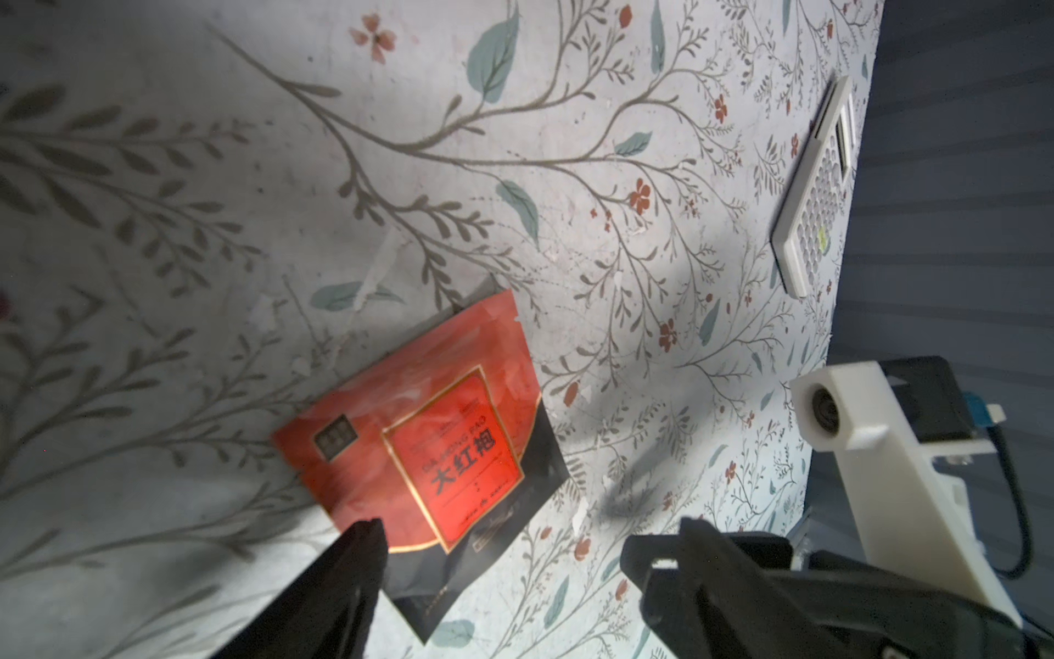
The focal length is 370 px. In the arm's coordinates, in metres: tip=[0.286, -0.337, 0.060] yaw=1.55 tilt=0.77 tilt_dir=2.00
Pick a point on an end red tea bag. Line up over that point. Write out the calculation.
End red tea bag: pixel (426, 447)
Spot straight below the gripper: (447, 472)
Gap right in the image ≈ -0.007 m
Gap up in the image ≈ 0.011 m
Image right, in the arm's axes = (cos(yaw), sin(yaw)) = (cos(1.55), sin(1.55)) = (0.021, 1.000)
Image up, in the arm's axes = (-sin(yaw), cos(yaw)) = (-1.000, 0.021)
Move = gap right * image right + gap up * image up = -0.007 * (0.021, 1.000) + 0.011 * (-1.000, 0.021) = (-0.011, -0.007) m
Target = tip + move = (0.286, -0.337) + (-0.011, -0.007) = (0.275, -0.344) m
Length of the move = sqrt((-0.011)^2 + (-0.007)^2) = 0.013 m
Lined up before the move (within 0.02 m)? 0.013 < 0.02, so yes
